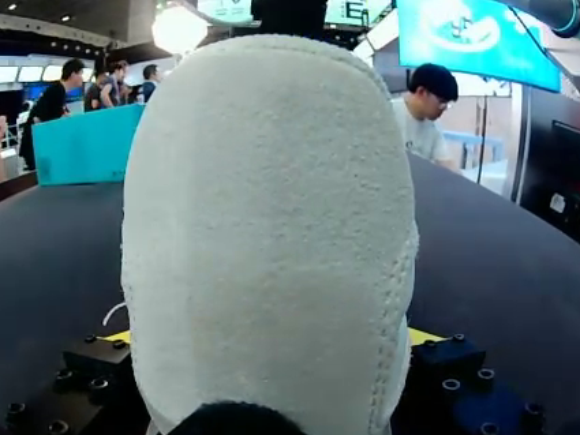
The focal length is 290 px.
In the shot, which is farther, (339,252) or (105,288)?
(105,288)

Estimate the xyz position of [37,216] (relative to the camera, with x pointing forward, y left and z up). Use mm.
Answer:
(295, 358, 0)

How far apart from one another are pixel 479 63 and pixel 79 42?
7.468m

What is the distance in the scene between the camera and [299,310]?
0.149 feet

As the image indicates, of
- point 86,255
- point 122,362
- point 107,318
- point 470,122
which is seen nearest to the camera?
point 122,362

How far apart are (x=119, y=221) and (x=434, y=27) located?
180.8cm

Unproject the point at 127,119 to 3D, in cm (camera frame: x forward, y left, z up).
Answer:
(41.7, 27.6, 16.8)

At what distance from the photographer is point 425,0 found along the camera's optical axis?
3.956ft

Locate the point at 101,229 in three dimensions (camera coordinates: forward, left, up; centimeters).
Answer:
(26.8, 20.5, -1.4)

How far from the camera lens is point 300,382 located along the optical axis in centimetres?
4.6

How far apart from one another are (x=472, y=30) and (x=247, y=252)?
186.3 centimetres

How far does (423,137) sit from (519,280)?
4.326 ft

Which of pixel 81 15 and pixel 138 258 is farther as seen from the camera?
pixel 81 15

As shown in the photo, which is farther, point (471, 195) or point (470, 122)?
point (470, 122)

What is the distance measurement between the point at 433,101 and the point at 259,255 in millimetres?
1425

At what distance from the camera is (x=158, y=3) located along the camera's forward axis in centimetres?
447.7

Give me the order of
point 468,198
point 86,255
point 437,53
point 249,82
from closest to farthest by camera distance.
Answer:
point 249,82 → point 86,255 → point 468,198 → point 437,53

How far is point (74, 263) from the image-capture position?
19.7 cm

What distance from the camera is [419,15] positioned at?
127.3 cm

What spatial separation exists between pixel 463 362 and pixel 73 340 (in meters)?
0.187

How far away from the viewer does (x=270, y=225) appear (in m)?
0.045

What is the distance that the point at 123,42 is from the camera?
4.919 metres

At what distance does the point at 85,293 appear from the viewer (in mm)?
163
